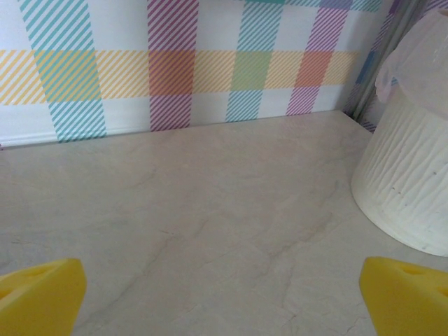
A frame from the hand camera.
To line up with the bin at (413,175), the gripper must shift right.
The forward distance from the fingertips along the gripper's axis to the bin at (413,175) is 10.7 in.
